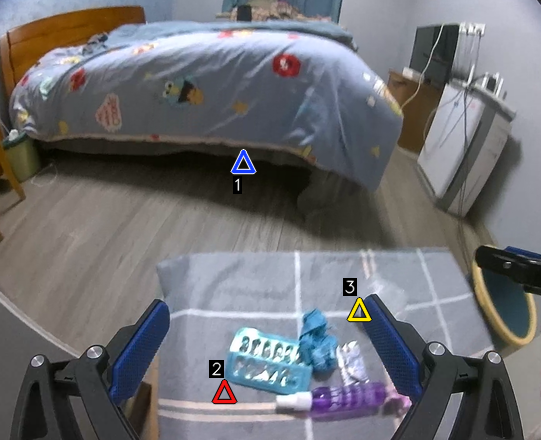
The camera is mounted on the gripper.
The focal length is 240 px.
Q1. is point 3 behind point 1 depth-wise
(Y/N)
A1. N

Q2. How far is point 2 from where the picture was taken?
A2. Roughly 211 mm from the viewpoint.

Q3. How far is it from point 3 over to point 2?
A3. It's about 213 mm.

